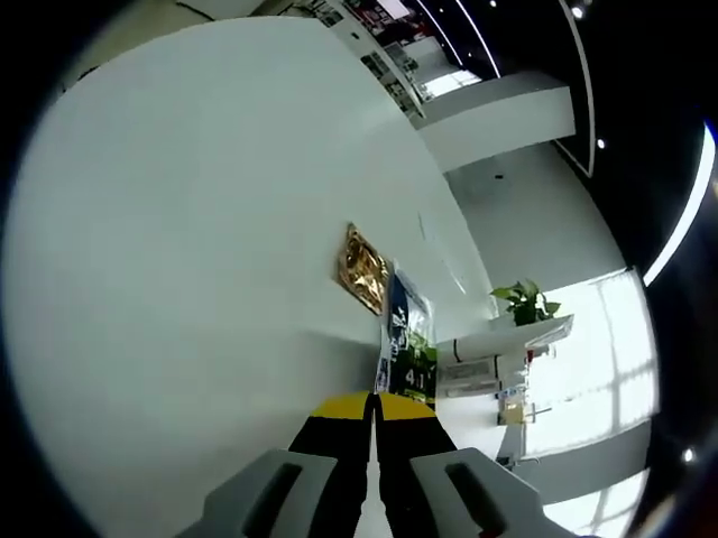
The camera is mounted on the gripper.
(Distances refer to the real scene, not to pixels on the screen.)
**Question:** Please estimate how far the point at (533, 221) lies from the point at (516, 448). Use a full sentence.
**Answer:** The segment joining the point at (533, 221) and the point at (516, 448) has a length of 2541 millimeters.

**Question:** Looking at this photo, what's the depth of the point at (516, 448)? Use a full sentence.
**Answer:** The point at (516, 448) sits 1582 millimeters from the camera.

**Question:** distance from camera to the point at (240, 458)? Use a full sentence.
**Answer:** The range from the camera to the point at (240, 458) is 72 millimeters.

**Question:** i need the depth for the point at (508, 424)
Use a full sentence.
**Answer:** The distance between the lens and the point at (508, 424) is 747 millimeters.

